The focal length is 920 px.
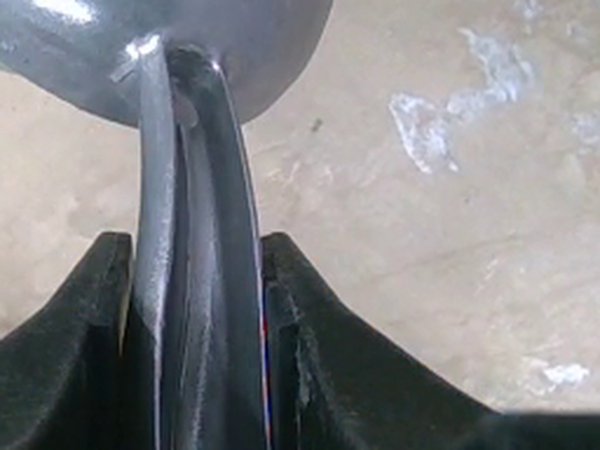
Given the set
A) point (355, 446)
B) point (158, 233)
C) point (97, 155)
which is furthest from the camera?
point (97, 155)

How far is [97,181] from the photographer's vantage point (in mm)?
424

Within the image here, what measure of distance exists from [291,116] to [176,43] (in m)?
0.252

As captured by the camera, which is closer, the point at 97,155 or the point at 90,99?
the point at 90,99

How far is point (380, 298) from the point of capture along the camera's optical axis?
39.7 cm

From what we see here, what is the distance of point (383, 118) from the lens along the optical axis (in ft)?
1.219

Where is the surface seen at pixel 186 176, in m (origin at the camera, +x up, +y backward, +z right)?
(0.007, -0.123, -0.015)

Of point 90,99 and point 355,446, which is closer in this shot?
point 355,446

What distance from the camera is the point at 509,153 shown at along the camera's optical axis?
360 mm

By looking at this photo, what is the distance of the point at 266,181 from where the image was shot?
0.397 m

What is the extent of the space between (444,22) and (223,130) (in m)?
0.241

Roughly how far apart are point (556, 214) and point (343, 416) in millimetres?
299

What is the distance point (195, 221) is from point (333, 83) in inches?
10.20

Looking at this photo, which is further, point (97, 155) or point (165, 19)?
point (97, 155)

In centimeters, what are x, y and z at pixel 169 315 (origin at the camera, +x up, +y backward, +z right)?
(-1.1, -11.3, -1.6)

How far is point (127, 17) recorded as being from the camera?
0.129 m

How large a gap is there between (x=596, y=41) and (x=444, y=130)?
6.4 centimetres

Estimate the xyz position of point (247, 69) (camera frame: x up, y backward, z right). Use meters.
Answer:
(0.024, -0.141, -0.008)

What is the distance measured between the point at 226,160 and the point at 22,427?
0.199 feet

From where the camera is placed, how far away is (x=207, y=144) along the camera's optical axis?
0.127 m

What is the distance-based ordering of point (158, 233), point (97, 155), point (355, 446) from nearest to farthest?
point (355, 446), point (158, 233), point (97, 155)

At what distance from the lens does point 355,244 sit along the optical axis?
393mm

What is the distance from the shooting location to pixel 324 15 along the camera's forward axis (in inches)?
5.95
